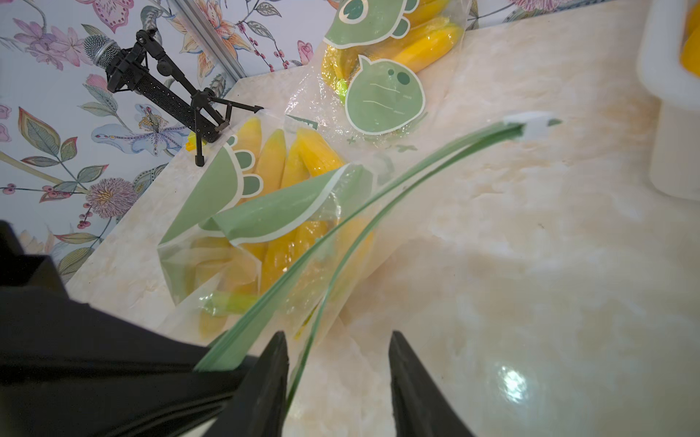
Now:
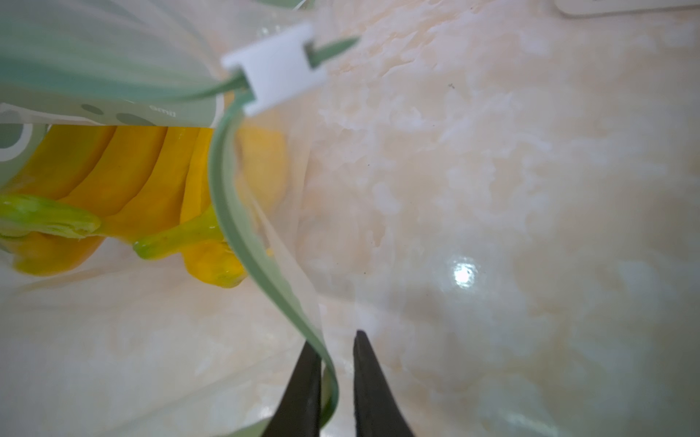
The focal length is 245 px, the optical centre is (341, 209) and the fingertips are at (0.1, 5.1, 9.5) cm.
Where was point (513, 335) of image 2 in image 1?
out of view
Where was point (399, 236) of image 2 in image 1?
[479, 353]
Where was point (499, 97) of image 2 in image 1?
[590, 249]
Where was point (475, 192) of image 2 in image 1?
[561, 334]
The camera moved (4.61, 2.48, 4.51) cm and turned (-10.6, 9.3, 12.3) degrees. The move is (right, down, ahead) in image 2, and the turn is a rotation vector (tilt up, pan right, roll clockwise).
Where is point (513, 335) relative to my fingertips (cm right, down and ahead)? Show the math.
Match in image 1: out of view, so can't triangulate
Depth ≈ 12.4 cm
Right of the camera ≈ 8.7 cm
Down from the camera ≈ 6.0 cm
From the fingertips = (right, down, depth) - fingertips = (8.7, 6.0, 12.4) - (0.1, 5.1, 9.5) = (8.6, 0.9, 2.9) cm
Between the fingers? no
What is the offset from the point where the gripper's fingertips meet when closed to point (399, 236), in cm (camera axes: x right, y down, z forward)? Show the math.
Match in image 1: (479, 353)
Lens distortion: small
Without the rotation = (479, 353) rotated by (10.6, -9.3, -12.3) degrees = (442, 266)
Disparity in x = 442 - 399 = 43 px
Pixels from centre = 442 - 341 = 101 px
Depth = (focal length · move right - pixels from centre · move ahead) / disparity = (245 · 4.61 - 101 · 4.51) / 43 = (1129.45 - 455.51) / 43 = 673.94 / 43 = 15.7 cm
Right of the camera = (x - centre x) · depth / focal length = (399 - 341) · 15.7 / 245 = 3.7 cm
Down from the camera = (y - centre y) · depth / focal length = (236 - 209) · 15.7 / 245 = 1.7 cm
From the fingertips = (right, down, depth) - fingertips = (3.7, 1.7, 15.7) - (0.1, 5.1, 9.5) = (3.6, -3.4, 6.2) cm
Between the fingers? no
